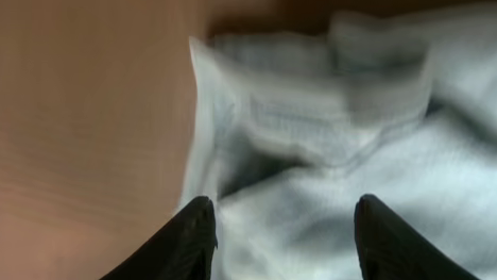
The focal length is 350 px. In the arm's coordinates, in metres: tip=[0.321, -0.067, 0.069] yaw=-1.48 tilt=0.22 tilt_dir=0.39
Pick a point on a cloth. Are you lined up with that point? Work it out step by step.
Cloth: pixel (319, 133)
Going straight down, the gripper lands at: (293, 121)
Error right in the image ≈ 0.012 m
Error up in the image ≈ -0.006 m
Image right, in the arm's axes = (cos(yaw), sin(yaw)) = (cos(-1.48), sin(-1.48)) = (0.091, -0.996)
Image up, in the arm's axes = (-sin(yaw), cos(yaw)) = (0.996, 0.091)
Move = error right * image right + error up * image up = 0.012 * (0.091, -0.996) + (-0.006) * (0.996, 0.091) = (-0.005, -0.012) m
New position = tip + move = (0.321, -0.067) + (-0.005, -0.012) = (0.316, -0.079) m
Distance to move = sqrt((-0.005)^2 + (-0.012)^2) = 0.013 m
Lined up (within 0.02 m)? 0.013 < 0.02, so yes
